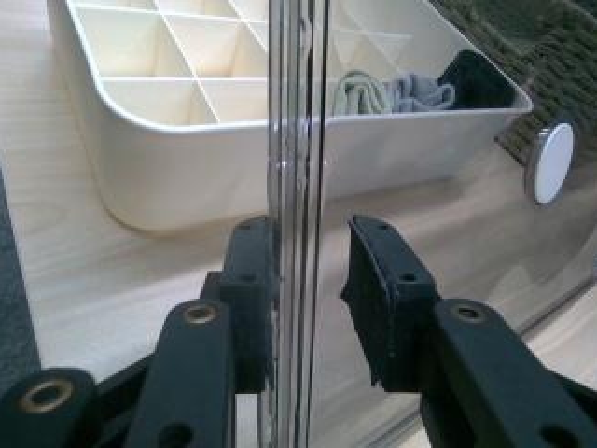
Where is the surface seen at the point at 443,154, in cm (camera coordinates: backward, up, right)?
(-28.6, 4.8, 9.9)

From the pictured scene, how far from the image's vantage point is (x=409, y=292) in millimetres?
75

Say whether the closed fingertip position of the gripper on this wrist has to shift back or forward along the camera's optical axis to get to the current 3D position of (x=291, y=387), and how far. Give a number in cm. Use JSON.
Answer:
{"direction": "back", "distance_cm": 2.5}

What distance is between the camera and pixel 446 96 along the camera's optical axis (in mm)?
269

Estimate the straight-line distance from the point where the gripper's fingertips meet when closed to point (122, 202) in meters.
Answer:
0.110

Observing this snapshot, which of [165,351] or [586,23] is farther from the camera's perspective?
[586,23]

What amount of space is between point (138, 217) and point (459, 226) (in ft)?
0.745

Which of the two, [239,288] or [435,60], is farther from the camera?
[435,60]

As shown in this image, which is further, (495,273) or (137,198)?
(495,273)

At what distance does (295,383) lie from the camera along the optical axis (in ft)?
0.292

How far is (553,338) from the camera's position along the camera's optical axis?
0.890 feet

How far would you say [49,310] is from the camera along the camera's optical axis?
0.534 feet

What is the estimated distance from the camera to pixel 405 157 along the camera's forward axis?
26.2 centimetres

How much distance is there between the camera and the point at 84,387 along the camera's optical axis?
0.054 metres

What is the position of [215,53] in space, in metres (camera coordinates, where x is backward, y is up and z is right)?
(-0.279, 0.120, -0.058)

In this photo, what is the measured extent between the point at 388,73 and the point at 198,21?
0.495ft

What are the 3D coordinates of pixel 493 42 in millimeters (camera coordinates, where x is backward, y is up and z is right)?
(-406, 178, 190)

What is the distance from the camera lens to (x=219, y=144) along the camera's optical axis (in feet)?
0.531

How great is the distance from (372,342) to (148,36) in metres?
0.239

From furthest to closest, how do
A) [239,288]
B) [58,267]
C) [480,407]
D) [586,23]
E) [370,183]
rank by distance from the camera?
[586,23] > [370,183] > [58,267] > [239,288] > [480,407]

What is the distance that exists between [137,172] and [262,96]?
0.110 m

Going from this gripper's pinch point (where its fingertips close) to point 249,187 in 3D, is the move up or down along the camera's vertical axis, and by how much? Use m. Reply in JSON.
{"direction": "up", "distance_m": 0.026}

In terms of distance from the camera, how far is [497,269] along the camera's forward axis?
0.291 m

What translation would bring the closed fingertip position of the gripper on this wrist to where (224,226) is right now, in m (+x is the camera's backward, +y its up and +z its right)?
(-0.109, 0.006, -0.043)

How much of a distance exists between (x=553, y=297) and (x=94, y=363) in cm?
29.8

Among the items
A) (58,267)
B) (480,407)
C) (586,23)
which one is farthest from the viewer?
(586,23)

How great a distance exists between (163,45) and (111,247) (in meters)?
0.132
